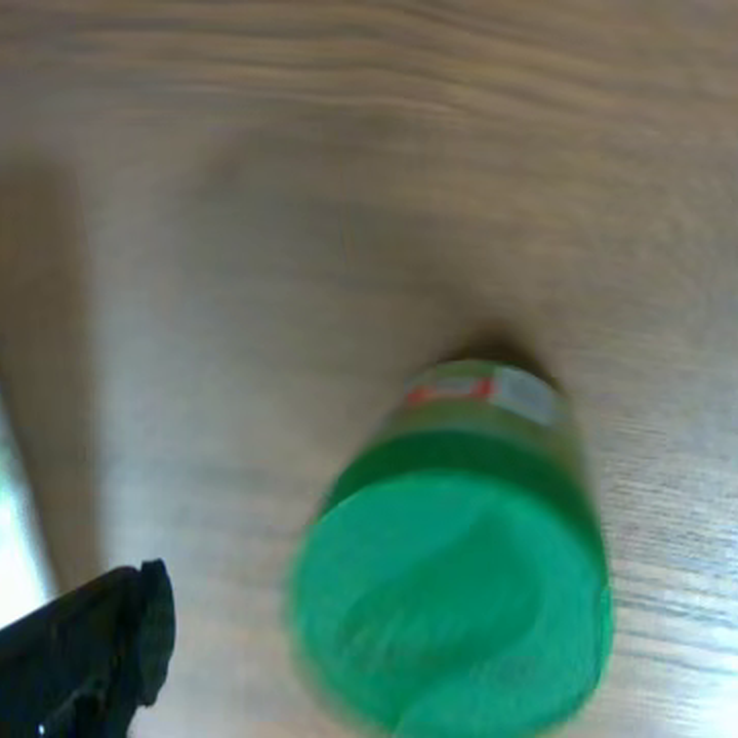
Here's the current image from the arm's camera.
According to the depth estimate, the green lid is 0.126 metres from the camera.
